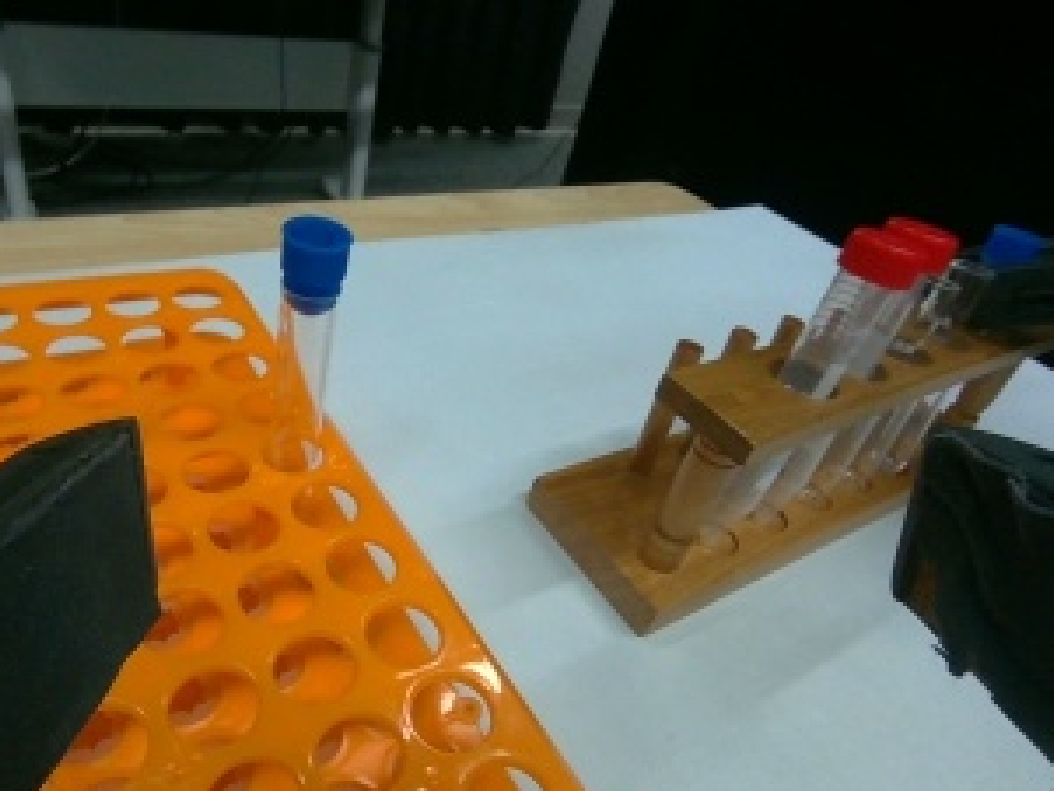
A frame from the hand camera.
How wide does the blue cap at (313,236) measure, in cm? Approximately 1.5 centimeters
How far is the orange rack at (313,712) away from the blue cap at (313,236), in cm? Approximately 10.6 centimeters
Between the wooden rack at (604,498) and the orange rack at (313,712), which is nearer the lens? The orange rack
